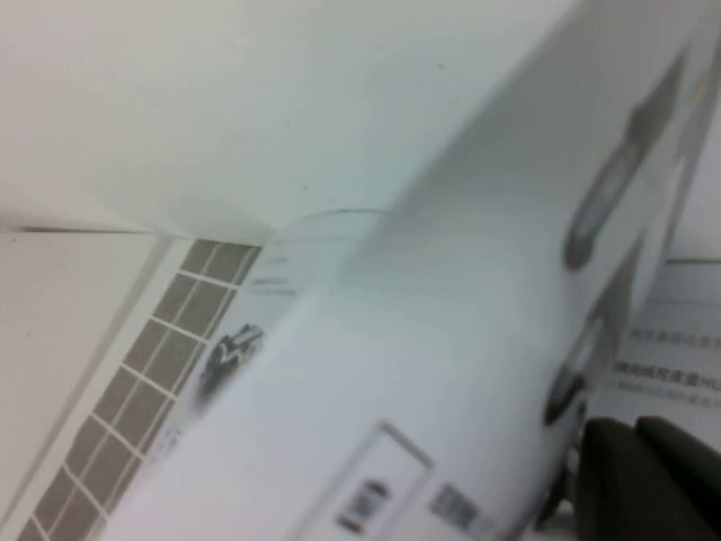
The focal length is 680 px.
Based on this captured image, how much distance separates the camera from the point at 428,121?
20.9cm

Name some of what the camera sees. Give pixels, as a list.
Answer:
- page (451, 339)

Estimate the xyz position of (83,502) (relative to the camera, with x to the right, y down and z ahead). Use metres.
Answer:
(-0.165, 0.131, 0.416)

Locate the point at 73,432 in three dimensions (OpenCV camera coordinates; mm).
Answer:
(-194, 100, 470)

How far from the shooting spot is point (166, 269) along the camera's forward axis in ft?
1.664

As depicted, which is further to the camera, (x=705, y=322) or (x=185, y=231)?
(x=185, y=231)

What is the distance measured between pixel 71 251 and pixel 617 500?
65.0cm

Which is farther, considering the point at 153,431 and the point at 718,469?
the point at 153,431

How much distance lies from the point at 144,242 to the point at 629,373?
0.433m

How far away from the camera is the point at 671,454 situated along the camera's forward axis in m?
0.100

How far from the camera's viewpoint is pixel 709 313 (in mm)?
202

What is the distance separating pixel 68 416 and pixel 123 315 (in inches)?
3.19

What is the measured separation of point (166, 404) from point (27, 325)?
0.973 feet

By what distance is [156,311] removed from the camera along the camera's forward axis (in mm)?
482

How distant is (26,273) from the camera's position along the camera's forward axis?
720 mm

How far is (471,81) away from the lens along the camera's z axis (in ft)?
0.595

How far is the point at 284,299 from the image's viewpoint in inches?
12.08

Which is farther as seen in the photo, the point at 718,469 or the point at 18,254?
the point at 18,254
